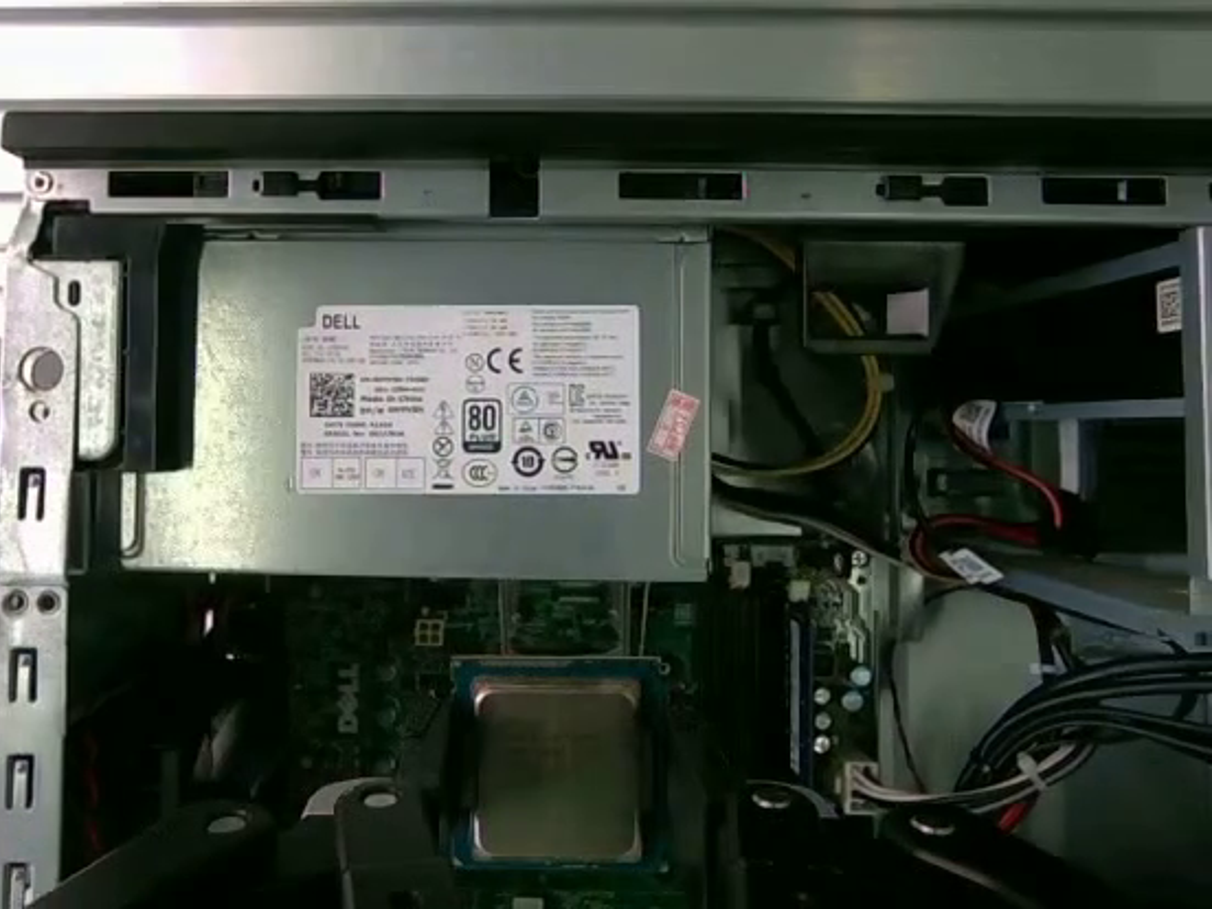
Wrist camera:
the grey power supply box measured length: 12 centimeters.
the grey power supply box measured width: 8 centimeters.
